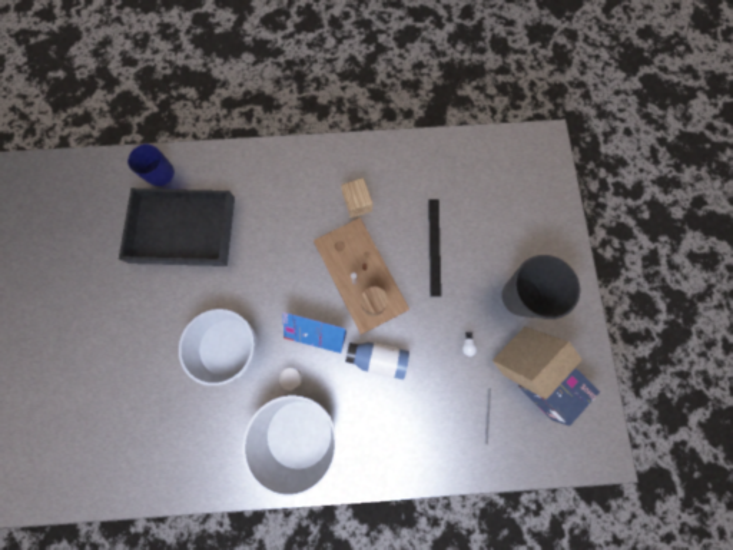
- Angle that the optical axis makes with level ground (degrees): 78
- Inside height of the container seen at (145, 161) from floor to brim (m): 0.042
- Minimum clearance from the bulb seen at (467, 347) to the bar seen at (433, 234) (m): 0.063
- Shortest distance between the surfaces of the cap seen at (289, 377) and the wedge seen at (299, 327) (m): 0.037
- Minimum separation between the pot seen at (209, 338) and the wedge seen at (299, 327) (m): 0.039
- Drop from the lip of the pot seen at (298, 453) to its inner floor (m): 0.068
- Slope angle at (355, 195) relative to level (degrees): 1
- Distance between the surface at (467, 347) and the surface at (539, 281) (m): 0.152
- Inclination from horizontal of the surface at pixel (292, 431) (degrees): 0
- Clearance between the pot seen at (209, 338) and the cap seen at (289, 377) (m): 0.044
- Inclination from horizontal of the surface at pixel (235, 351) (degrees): 0
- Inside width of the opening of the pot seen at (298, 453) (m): 0.112
